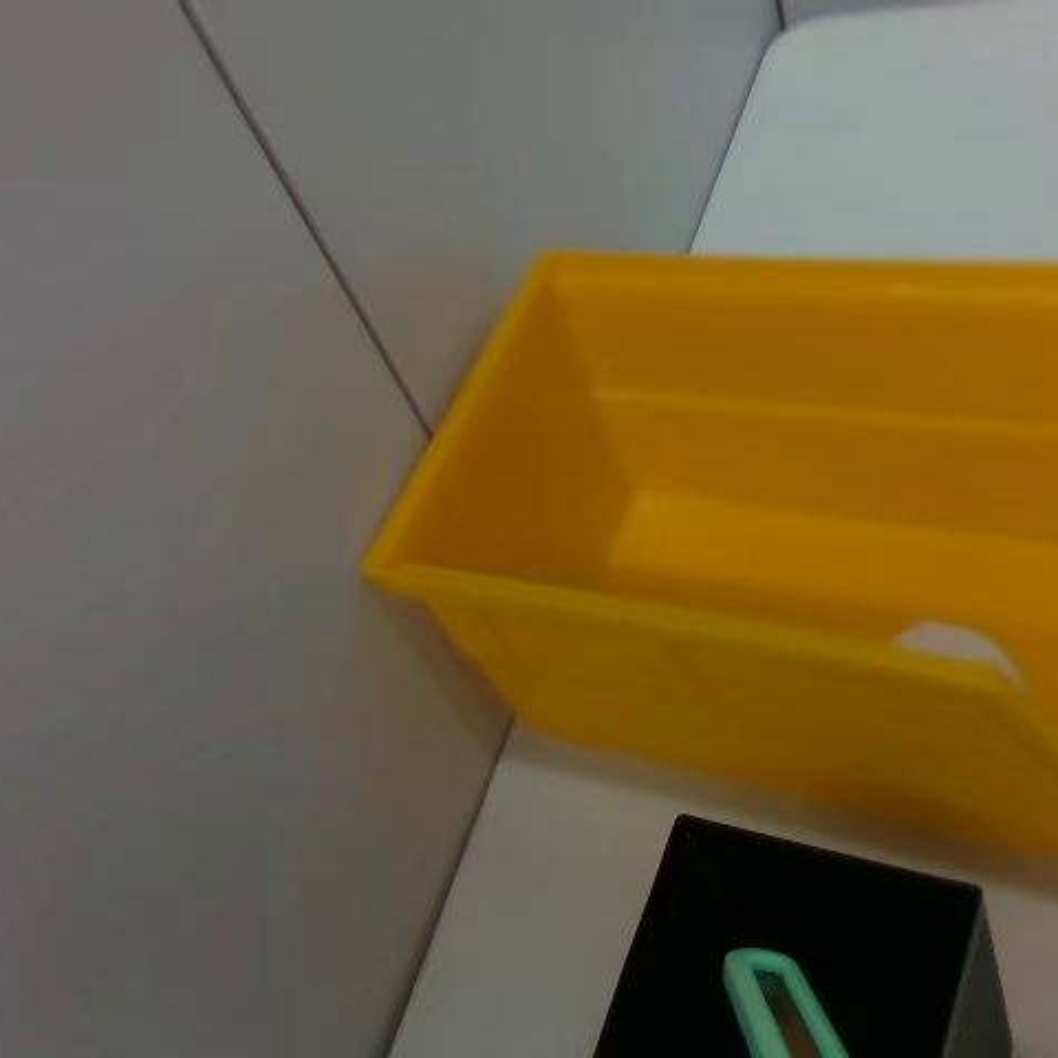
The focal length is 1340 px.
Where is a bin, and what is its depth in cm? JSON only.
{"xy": [693, 501], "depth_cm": 52.4}
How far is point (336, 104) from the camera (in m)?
0.371
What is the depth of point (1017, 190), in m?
0.580
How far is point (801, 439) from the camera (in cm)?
46.7
